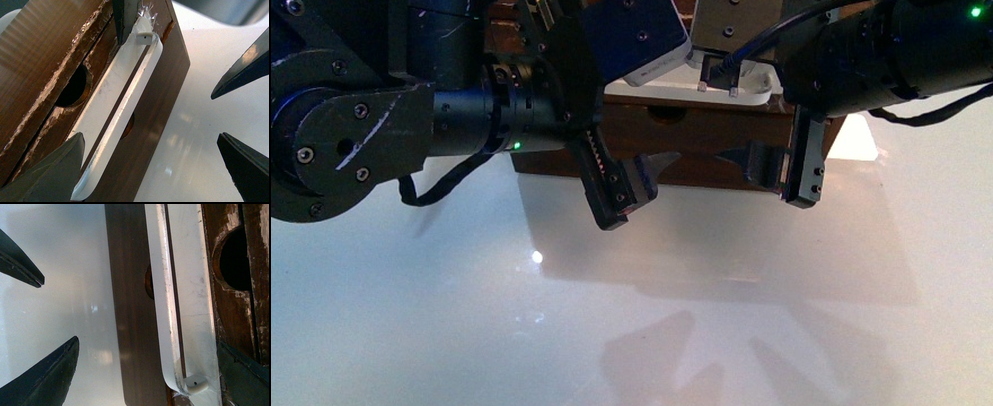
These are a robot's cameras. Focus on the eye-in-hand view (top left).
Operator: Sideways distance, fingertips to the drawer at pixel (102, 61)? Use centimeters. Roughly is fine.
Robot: 4 cm left, roughly.
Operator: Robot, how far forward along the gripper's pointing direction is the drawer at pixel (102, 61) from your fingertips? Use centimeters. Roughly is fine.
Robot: 7 cm more.
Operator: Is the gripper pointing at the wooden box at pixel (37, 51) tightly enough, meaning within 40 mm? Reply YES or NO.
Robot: NO
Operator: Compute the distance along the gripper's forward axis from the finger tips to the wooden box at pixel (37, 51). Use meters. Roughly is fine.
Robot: About 0.07 m.
